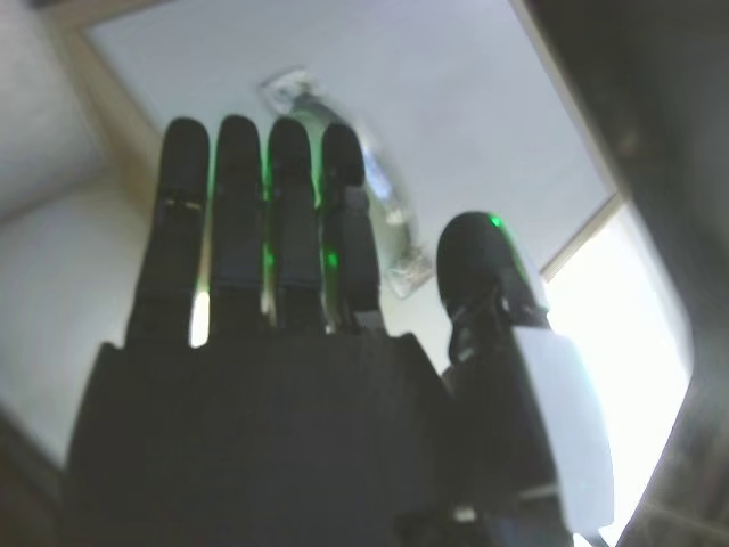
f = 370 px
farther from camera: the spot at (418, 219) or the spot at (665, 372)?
The spot at (665, 372)
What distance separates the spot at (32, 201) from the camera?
Approx. 28cm
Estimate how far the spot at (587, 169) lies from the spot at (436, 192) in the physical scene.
Approx. 14cm
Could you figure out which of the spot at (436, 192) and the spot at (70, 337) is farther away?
The spot at (70, 337)
